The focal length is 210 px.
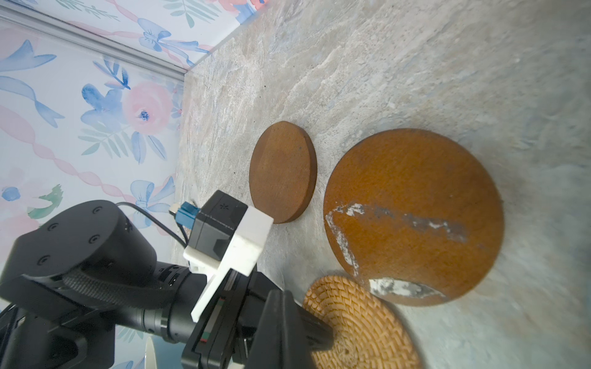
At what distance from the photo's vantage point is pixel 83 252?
0.439 feet

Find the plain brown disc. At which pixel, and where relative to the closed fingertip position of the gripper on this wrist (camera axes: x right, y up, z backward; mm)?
(283, 172), offset (5, 63, -133)

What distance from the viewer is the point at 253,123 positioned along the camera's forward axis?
0.301m

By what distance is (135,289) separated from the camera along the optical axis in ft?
0.518

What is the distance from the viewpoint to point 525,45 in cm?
10.5

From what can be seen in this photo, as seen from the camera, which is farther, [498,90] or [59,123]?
[59,123]

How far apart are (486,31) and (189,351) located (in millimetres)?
256

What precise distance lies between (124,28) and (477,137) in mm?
646

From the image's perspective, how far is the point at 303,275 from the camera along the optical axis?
0.701 ft

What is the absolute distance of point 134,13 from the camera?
405 mm

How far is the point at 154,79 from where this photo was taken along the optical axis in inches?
24.34

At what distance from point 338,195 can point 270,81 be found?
180 millimetres

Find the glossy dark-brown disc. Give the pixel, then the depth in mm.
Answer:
[412,216], 130 mm

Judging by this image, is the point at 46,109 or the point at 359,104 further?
the point at 46,109

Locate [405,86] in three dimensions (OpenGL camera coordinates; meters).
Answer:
(0.090, 0.065, -0.147)

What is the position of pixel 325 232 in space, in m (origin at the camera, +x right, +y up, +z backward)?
(0.043, -0.043, -0.194)

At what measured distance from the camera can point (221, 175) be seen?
375mm

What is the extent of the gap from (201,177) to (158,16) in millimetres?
303
